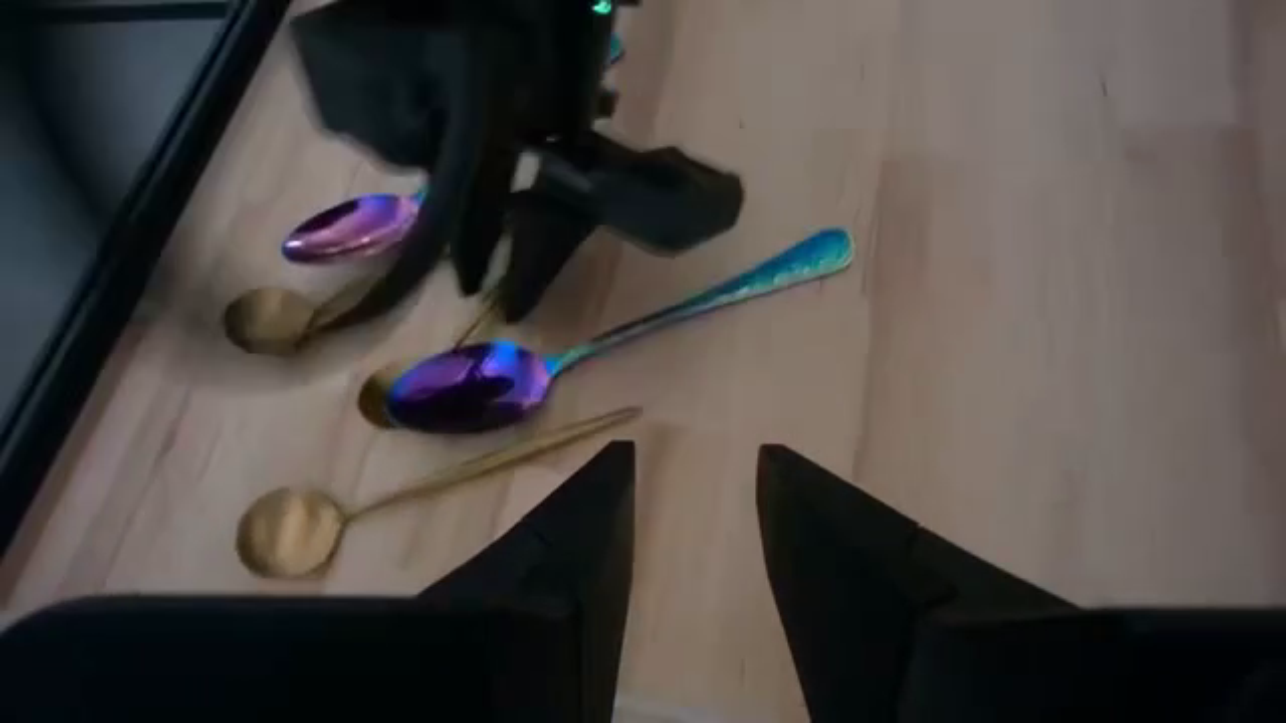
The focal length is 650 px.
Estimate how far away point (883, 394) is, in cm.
25.5
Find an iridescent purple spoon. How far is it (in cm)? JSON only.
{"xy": [475, 388], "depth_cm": 26.4}
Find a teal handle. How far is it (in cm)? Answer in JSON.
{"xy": [818, 258], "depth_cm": 28.0}
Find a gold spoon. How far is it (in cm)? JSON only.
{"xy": [292, 523], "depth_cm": 27.6}
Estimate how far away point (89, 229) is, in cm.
37.3
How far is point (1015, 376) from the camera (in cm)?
24.7
